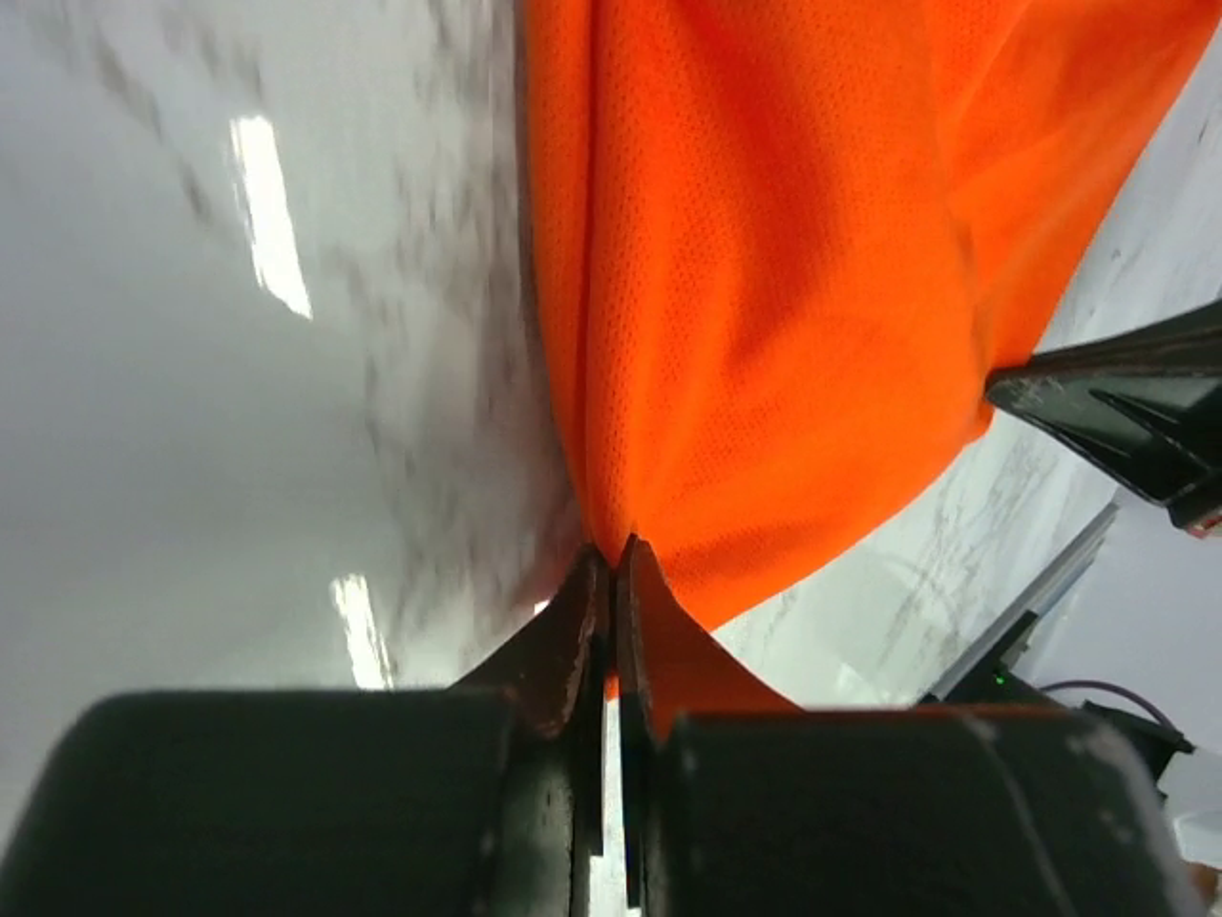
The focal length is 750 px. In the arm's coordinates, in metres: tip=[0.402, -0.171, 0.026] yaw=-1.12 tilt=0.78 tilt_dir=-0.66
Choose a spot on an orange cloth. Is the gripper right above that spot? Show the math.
Orange cloth: pixel (812, 214)
Going straight down, the gripper lands at: (562, 518)
Error right in the image ~ 0.052 m
Error up in the image ~ 0.058 m
Image right, in the arm's axes = (cos(yaw), sin(yaw)) = (cos(-1.12), sin(-1.12)) = (0.436, -0.900)
Image up, in the arm's axes = (-sin(yaw), cos(yaw)) = (0.900, 0.436)
Move = error right * image right + error up * image up = 0.052 * (0.436, -0.900) + 0.058 * (0.900, 0.436) = (0.075, -0.022) m
New position = tip + move = (0.402, -0.171) + (0.075, -0.022) = (0.477, -0.193) m
Length of the move = sqrt(0.075**2 + (-0.022)**2) = 0.078 m
Lined up (within 0.02 m)? 0.078 >= 0.02, so no
